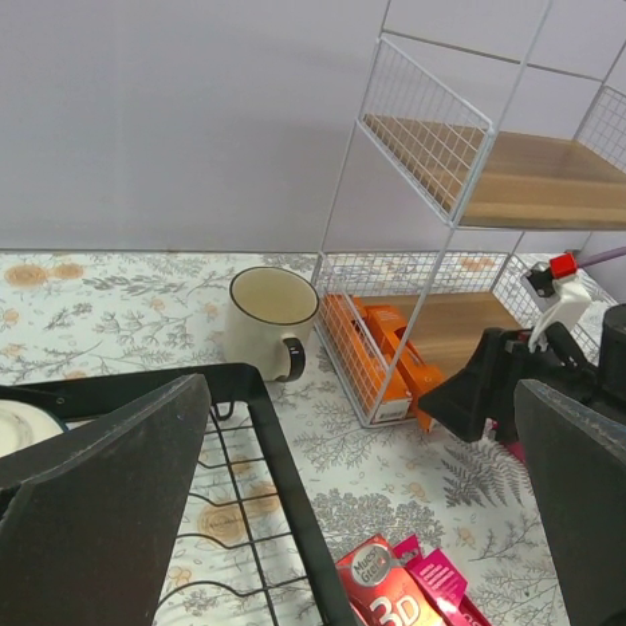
The orange toothpaste carton at (389, 602) — left of the gripper or not? Reply YES or NO.
Answer: NO.
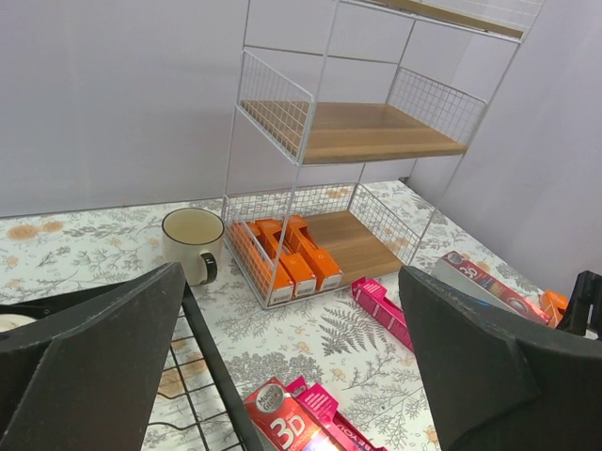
The orange toothpaste carton at (247, 246) — left of the gripper or not? Reply YES or NO.
Answer: YES.
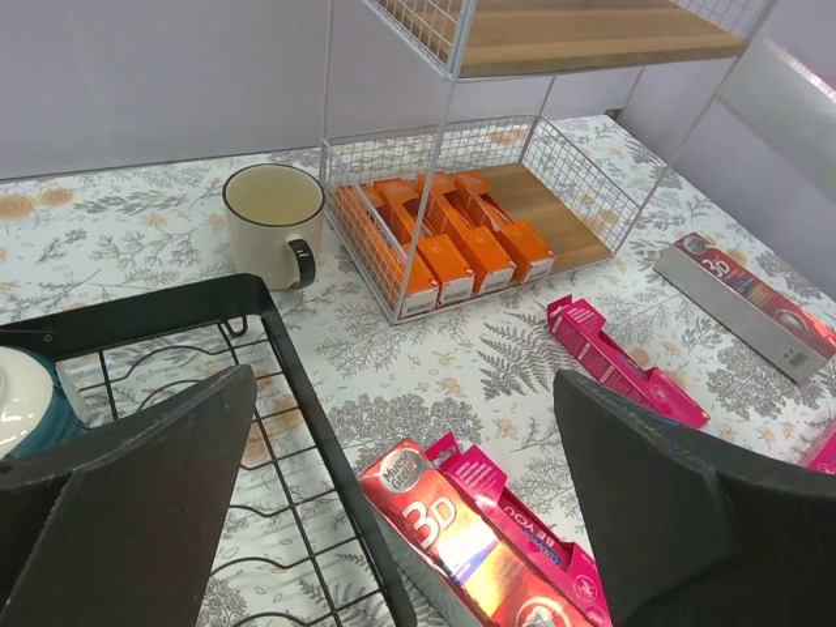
The orange toothpaste carton at (448, 267) — left of the gripper or not? Reply YES or NO.
Answer: NO.
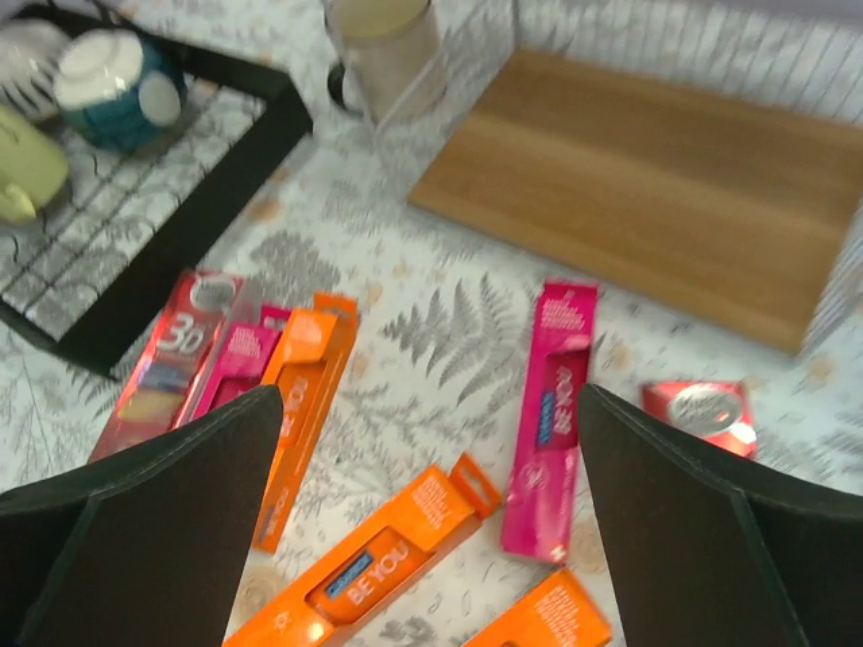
The orange toothpaste carton at (556, 616) — left of the gripper or not? Reply YES or NO.
Answer: NO.
